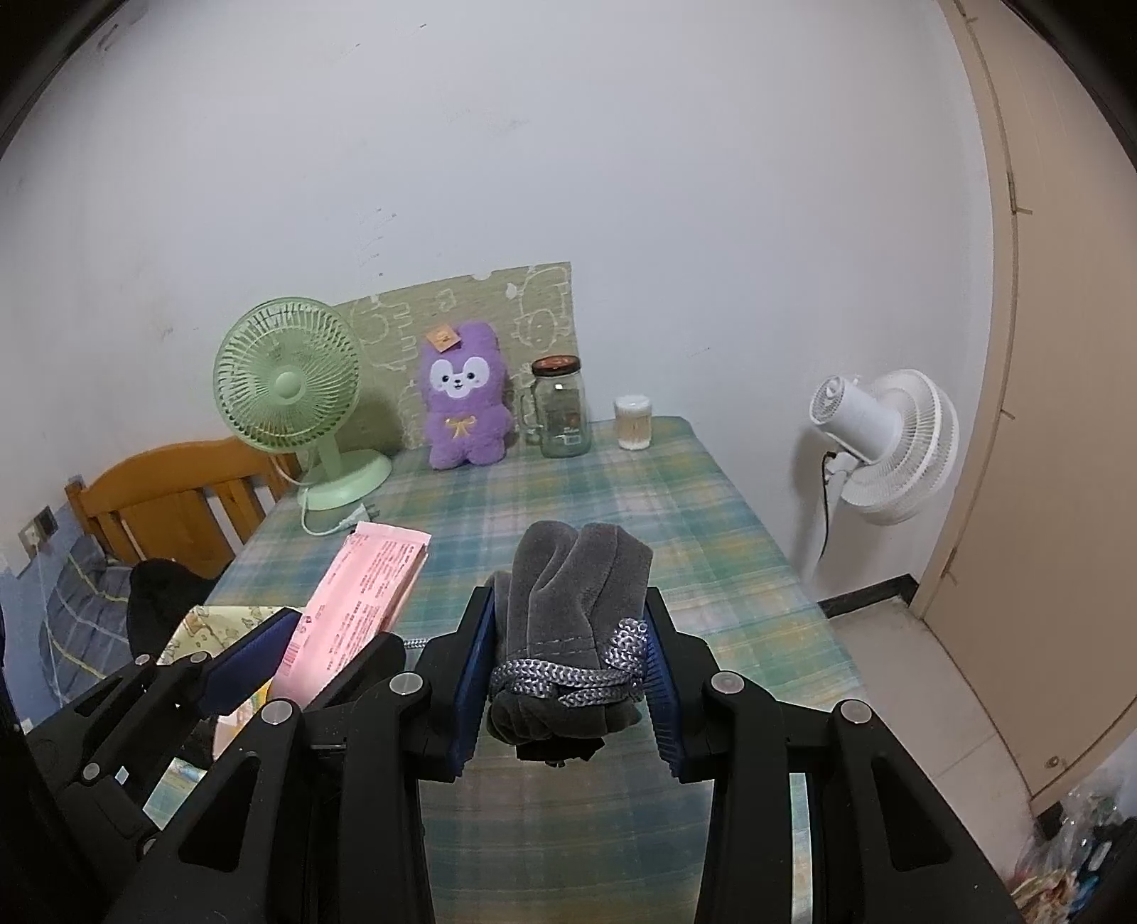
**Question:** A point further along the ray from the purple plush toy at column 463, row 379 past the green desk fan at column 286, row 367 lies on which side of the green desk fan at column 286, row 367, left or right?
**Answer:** Left

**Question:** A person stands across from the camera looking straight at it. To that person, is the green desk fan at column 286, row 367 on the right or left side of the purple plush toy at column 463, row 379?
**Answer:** Right

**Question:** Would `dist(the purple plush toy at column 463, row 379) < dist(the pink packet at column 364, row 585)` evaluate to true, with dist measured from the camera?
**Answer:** No

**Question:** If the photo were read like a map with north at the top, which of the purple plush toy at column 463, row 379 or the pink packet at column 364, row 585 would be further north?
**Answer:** The purple plush toy

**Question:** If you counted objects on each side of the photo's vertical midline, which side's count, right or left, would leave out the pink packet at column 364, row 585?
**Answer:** Right

